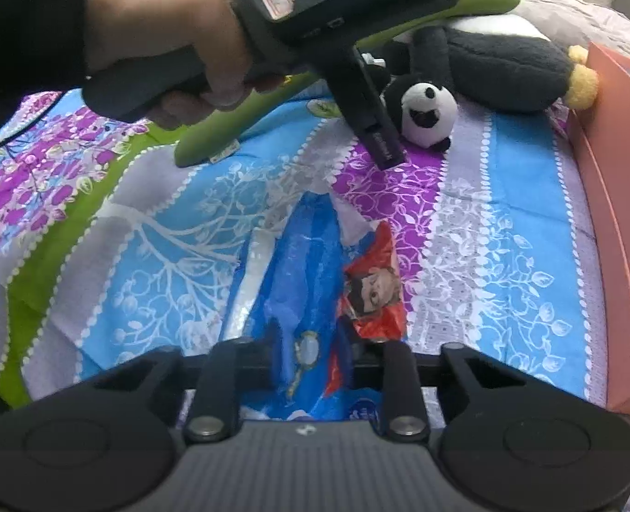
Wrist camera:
Need depth of the point at [457, 352] from the camera.
about 9 cm

Of the point at [465, 392] and the bed sheet @ [509, 217], which one is farther from the camera?
the bed sheet @ [509, 217]

what is distance of the blue packet @ [302, 282] to the camera
about 15 cm

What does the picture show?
A black gripper faces blue and red plastic packets on a colorful patterned bed sheet, with a hand holding a black device above and plush toys behind.

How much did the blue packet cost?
Can't tell from the photo

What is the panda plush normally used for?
Playing or cuddling

